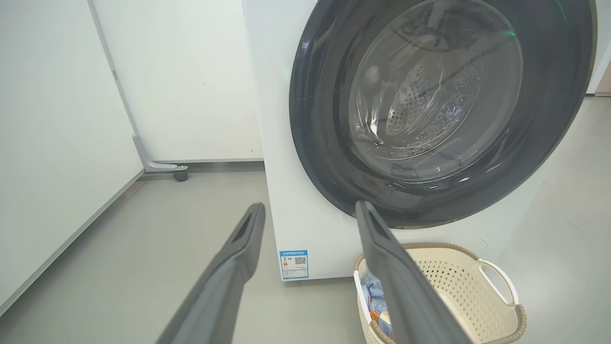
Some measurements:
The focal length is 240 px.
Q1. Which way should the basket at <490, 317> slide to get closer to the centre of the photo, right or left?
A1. left

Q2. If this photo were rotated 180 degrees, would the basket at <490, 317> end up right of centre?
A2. no

